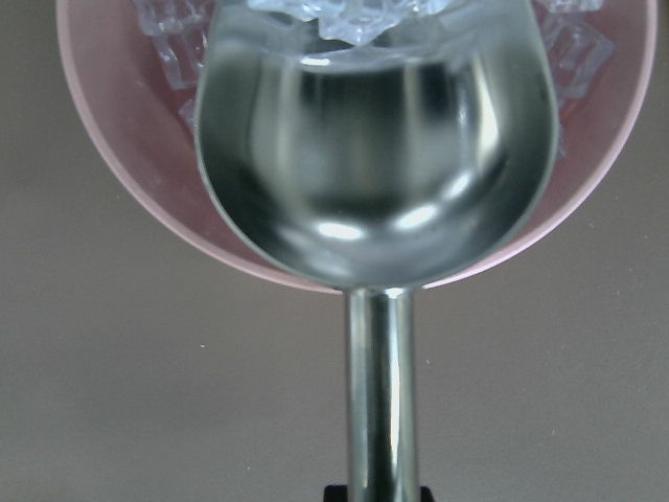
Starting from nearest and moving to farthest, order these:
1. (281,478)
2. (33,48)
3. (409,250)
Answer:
(409,250) → (281,478) → (33,48)

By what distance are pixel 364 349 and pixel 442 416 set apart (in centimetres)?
16.0

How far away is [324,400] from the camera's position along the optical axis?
0.247 m

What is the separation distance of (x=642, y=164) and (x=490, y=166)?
0.180 meters

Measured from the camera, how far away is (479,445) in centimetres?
24.6

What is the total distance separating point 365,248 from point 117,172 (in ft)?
0.305

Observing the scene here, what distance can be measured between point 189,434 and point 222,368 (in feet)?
0.119

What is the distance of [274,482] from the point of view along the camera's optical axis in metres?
0.242

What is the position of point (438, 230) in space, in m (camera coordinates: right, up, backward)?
(0.027, 0.005, -0.126)

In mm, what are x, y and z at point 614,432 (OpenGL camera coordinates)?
(143, -94, -247)

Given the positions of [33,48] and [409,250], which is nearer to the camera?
[409,250]

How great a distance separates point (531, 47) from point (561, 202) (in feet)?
0.176

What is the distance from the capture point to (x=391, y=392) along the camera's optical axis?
0.105 metres

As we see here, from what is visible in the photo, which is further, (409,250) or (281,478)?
(281,478)

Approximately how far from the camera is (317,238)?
0.409ft

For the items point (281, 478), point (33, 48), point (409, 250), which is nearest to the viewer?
point (409, 250)

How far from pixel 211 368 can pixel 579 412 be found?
0.624ft

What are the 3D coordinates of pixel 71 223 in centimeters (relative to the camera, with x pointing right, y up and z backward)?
(-13.9, 1.4, -25.4)

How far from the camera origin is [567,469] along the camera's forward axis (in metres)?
0.245

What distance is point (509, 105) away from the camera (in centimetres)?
14.1

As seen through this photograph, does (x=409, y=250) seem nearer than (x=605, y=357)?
Yes

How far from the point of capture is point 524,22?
15.4 centimetres

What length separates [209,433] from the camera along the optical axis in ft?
0.802
